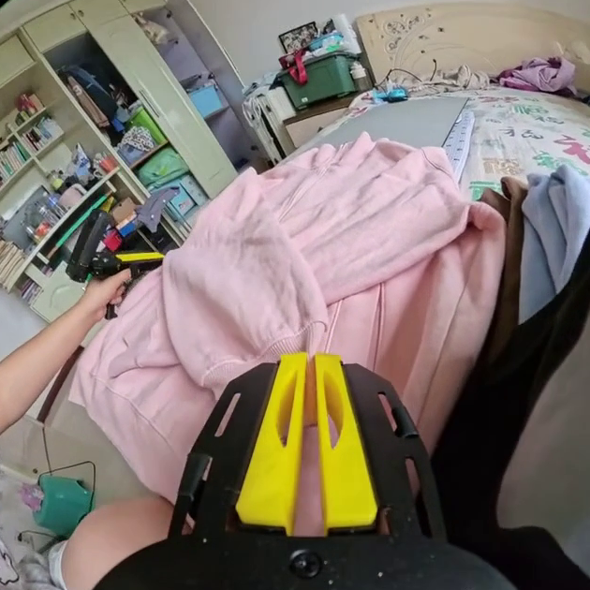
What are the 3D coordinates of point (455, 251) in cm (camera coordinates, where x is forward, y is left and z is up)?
(25.8, -17.1, 5.5)

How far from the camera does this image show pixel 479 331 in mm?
172

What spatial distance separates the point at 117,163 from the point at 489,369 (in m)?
2.881

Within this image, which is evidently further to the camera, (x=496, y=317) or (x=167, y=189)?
(x=167, y=189)

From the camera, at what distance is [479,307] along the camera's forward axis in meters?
0.185

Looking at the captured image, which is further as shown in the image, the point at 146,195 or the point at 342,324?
the point at 146,195

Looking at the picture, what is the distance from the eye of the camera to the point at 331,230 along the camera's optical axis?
1.317 ft

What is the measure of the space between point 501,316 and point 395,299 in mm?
109

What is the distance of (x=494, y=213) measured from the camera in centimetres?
23.9

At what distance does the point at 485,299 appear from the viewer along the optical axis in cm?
18.7

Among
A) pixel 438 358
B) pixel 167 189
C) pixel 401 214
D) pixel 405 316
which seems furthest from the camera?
pixel 167 189

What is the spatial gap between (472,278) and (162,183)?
9.655 feet

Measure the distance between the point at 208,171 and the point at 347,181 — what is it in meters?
2.703

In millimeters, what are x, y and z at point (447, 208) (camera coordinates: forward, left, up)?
(326, -204, 129)

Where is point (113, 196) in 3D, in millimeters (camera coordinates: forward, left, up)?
(2310, 1814, 1108)

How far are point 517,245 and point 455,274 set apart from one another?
7.5 centimetres

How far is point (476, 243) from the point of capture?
25.0 centimetres

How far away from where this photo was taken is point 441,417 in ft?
0.477

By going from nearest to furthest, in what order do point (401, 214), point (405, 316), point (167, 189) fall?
point (405, 316)
point (401, 214)
point (167, 189)

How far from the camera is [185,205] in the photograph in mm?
2753

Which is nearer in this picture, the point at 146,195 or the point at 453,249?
the point at 453,249

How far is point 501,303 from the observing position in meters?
0.184

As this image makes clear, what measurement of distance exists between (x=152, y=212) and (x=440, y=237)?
80.38 inches
